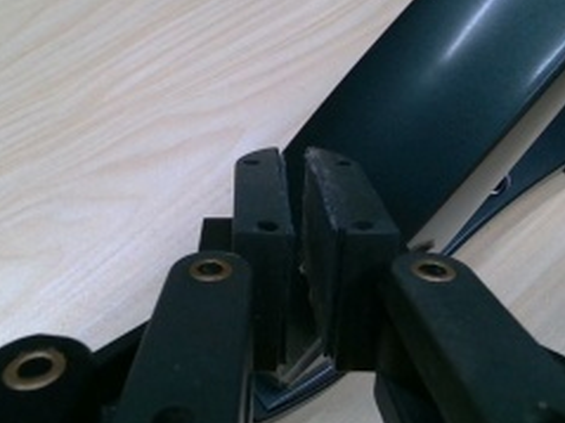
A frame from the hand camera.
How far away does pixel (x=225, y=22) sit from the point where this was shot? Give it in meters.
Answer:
It's roughly 0.27m from the lens.
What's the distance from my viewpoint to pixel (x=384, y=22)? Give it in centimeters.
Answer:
Somewhere near 28cm.
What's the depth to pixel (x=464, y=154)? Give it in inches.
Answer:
Around 4in.
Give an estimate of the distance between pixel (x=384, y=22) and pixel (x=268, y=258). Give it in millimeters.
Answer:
It's about 235mm.
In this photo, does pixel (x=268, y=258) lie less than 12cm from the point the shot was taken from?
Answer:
Yes
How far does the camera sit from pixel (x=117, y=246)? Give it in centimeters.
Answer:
That's 20cm.
